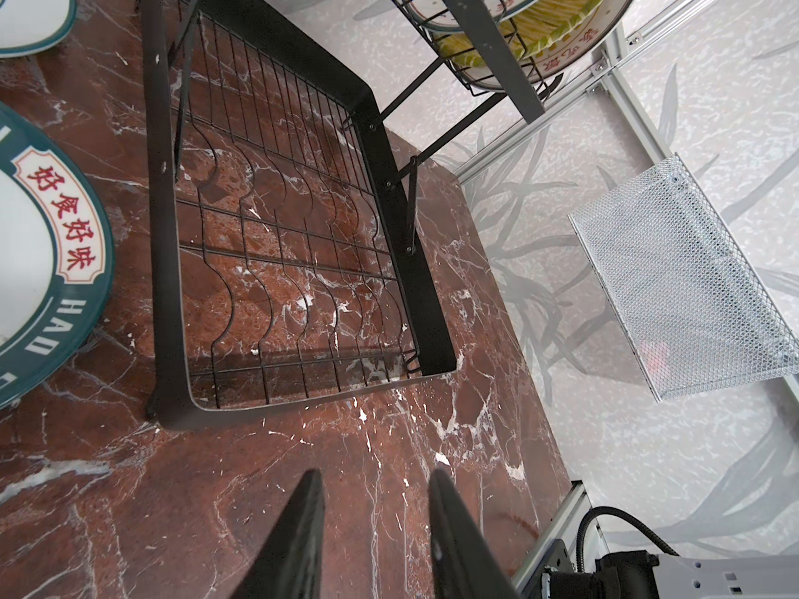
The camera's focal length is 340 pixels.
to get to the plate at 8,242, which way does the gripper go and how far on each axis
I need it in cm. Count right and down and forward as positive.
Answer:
(-21.5, -2.8, 12.4)
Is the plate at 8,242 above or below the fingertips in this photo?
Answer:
above
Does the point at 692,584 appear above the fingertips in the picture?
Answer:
no
